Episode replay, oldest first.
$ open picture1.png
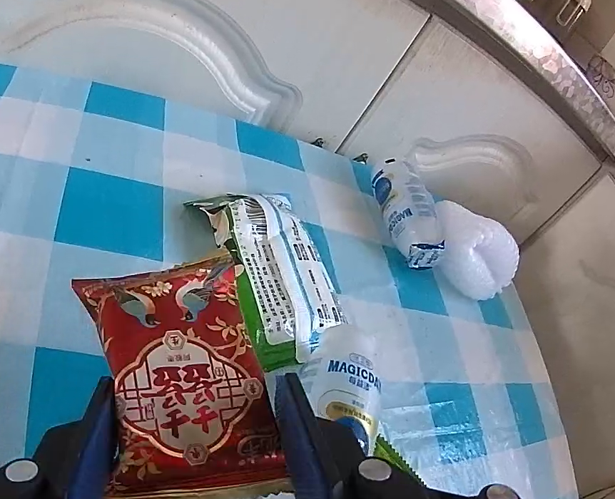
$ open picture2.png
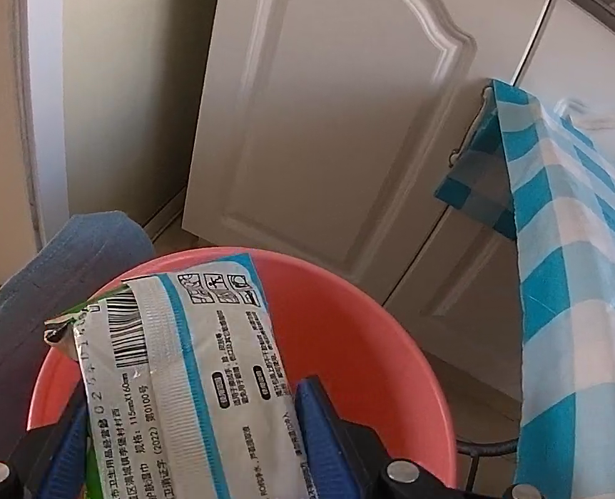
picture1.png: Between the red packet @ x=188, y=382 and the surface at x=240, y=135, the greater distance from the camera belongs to the surface at x=240, y=135.
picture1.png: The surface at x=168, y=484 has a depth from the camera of 3.5 in.
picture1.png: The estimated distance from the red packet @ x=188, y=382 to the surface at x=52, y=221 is 5.2 in.
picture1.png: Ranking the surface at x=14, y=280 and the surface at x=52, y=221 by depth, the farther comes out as the surface at x=52, y=221.
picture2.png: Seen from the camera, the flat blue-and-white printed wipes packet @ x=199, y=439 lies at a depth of 3.9 in.
